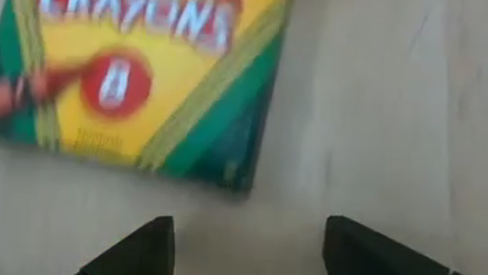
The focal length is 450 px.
Question: Compute the x-y correction (end-effector frame, no approach) needed to point the gripper at the crayon box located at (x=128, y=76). Answer in centimeters. Round it.
Answer: Along its own axes, the gripper should go toward the crayon box by 3 cm left and 4 cm up.

Question: Is the crayon box beyond where the jaws end up after a 2 cm advance along their pointing direction? (yes/no)
Answer: no

